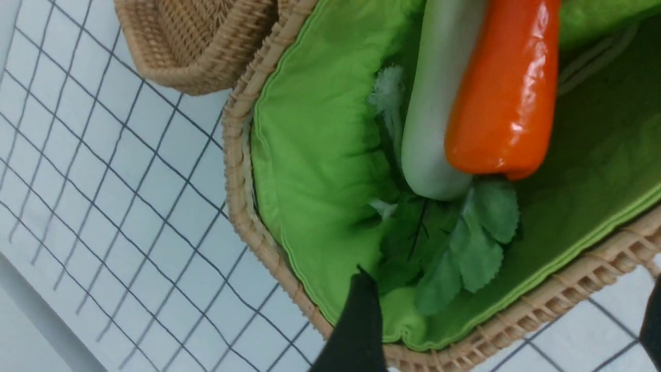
Estimate, in the real 3D scene, the distance from the white vegetable at pixel (439, 103) to the carrot at pixel (503, 98). Use mm. A rough figure will do. Digits only. 33
Could you estimate how far pixel (162, 70) is from the camera (mm)? A rough figure will do. Digits only. 277
Which is at less depth: pixel (141, 230) or the carrot at pixel (503, 98)? carrot at pixel (503, 98)
